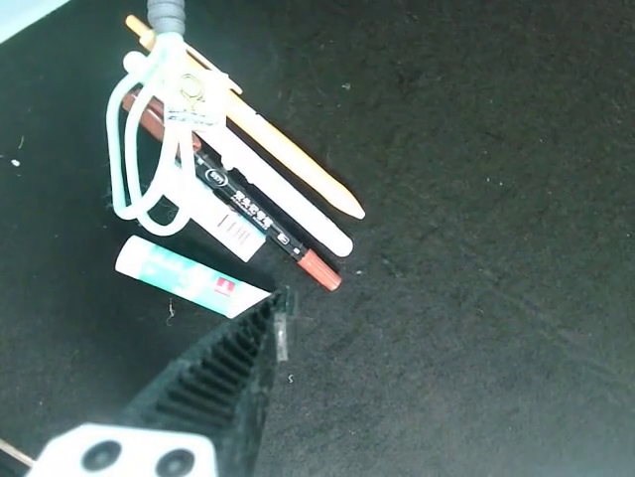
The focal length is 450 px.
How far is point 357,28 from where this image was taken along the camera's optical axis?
8.92 inches

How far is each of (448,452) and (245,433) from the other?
0.756 feet

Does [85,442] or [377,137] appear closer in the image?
[85,442]

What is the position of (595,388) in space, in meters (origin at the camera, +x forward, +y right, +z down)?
(0.280, 0.166, 0.093)

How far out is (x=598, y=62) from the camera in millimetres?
240

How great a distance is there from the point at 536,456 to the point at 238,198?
247mm

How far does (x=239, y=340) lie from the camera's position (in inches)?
4.48

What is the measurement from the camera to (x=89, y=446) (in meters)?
0.071

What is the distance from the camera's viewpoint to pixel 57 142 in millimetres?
226

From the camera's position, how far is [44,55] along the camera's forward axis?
0.714ft

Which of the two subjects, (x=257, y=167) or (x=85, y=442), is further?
(x=257, y=167)

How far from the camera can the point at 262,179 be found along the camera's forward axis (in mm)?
231

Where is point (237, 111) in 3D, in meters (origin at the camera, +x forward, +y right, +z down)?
(0.226, -0.046, -0.064)

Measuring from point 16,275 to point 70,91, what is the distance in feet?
0.331

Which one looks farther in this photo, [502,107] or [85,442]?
[502,107]

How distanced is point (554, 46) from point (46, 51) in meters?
0.257

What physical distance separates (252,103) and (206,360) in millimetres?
160

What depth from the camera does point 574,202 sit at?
25.4 centimetres

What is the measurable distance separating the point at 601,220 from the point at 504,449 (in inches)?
6.03

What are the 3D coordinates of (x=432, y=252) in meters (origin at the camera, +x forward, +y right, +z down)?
(0.253, 0.058, 0.008)

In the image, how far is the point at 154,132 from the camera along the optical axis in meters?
0.225
